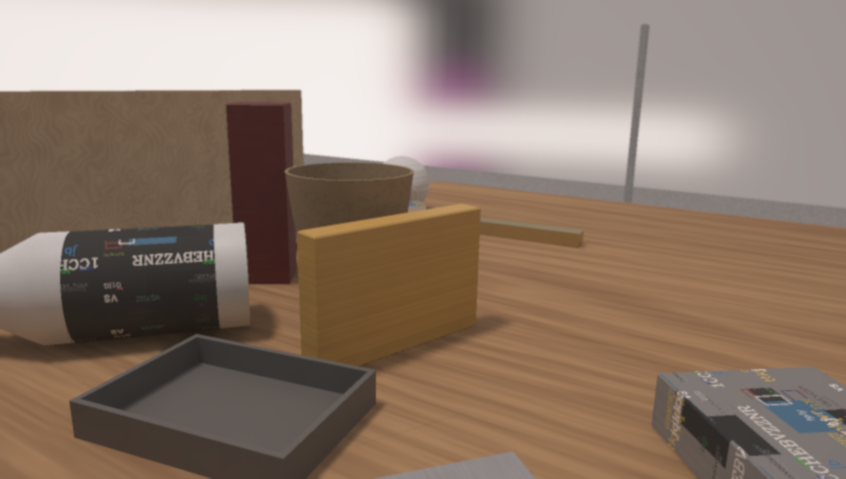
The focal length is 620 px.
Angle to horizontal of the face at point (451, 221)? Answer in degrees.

90°

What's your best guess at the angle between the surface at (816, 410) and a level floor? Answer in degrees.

0°

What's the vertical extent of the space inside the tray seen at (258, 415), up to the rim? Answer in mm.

13 mm

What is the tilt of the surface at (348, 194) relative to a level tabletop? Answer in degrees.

83°

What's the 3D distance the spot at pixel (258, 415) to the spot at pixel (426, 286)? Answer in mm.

105 mm

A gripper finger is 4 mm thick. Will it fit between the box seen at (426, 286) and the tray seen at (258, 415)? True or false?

true

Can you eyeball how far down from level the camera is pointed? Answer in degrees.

14°

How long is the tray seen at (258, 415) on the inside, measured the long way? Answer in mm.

87 mm

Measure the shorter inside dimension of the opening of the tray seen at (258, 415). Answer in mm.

62 mm

